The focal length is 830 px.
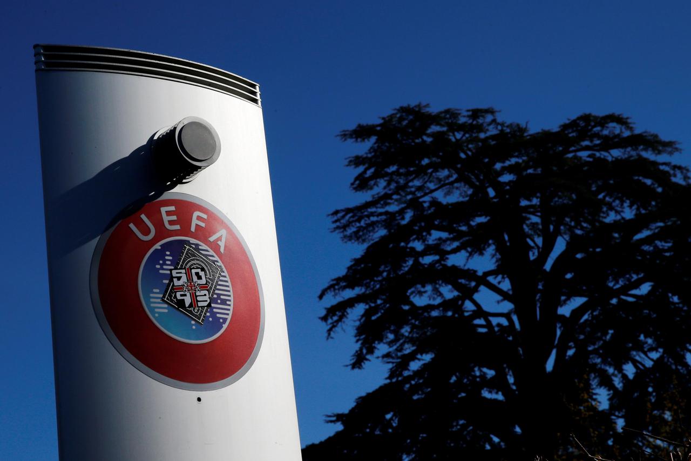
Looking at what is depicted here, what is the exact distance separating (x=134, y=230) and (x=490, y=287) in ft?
41.7

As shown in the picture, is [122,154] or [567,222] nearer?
[122,154]

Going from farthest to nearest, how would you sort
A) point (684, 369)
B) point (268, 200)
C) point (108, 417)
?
1. point (684, 369)
2. point (268, 200)
3. point (108, 417)

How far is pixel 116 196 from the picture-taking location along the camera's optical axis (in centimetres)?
405

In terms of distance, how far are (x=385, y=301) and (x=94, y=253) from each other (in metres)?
11.4

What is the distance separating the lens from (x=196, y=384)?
13.0ft

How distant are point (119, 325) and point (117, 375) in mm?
236

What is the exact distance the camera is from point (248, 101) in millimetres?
4875

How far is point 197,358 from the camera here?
4.00 m

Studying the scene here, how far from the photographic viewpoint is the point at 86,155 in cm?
403

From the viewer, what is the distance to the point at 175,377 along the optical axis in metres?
3.90

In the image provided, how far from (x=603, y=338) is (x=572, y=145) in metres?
3.85

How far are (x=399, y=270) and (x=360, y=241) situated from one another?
1.25 meters

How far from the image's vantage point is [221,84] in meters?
4.68

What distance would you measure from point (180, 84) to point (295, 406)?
184cm

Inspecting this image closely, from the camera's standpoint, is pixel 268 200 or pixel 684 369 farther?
pixel 684 369

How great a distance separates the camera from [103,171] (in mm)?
4035

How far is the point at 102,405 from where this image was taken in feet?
12.2

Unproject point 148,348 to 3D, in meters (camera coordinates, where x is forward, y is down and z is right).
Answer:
(3.89, 0.55, -0.92)

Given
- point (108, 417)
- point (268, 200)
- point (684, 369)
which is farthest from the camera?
point (684, 369)

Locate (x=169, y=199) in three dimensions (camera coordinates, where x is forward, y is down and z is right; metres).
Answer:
(4.18, -0.16, -0.89)

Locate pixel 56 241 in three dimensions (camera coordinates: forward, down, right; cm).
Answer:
(392, 5, -137)

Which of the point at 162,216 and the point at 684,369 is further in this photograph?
the point at 684,369
